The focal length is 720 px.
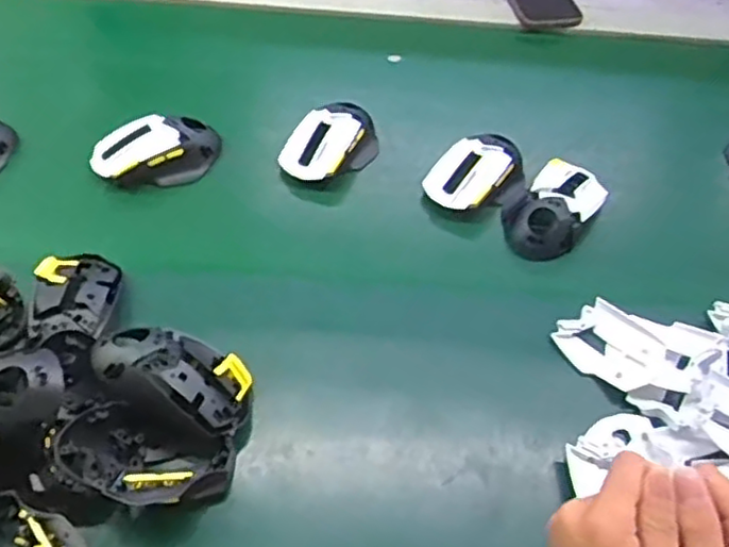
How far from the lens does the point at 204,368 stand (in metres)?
0.517

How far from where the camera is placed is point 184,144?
0.669 meters

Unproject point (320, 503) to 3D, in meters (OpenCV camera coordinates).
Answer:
(-0.031, 0.164, 0.516)

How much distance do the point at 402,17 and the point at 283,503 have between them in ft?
1.906

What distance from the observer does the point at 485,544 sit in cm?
50.7

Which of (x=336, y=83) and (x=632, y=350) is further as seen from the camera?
(x=336, y=83)

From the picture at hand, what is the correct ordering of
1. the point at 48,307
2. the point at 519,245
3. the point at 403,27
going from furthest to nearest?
the point at 403,27 > the point at 519,245 > the point at 48,307

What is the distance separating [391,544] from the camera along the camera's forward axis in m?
0.504

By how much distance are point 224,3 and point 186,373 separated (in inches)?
19.82

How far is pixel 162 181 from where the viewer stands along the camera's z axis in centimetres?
66.5

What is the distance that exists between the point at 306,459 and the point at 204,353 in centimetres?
10.8

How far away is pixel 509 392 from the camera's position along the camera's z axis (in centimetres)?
56.6

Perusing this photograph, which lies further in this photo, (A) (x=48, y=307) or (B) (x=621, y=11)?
(B) (x=621, y=11)

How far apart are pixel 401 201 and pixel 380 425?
225 millimetres

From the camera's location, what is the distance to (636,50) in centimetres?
81.9

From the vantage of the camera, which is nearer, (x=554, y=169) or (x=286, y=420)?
(x=286, y=420)

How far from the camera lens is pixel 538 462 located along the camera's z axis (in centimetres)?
53.8

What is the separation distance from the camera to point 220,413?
507 millimetres

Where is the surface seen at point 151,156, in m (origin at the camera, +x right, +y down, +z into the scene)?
(-0.193, -0.106, 0.656)

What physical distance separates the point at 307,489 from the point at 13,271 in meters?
0.276

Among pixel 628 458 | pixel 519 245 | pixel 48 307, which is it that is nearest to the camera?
pixel 628 458

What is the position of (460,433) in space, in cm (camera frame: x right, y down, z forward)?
(7.3, 12.2, 55.3)

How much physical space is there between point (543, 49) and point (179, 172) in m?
0.438
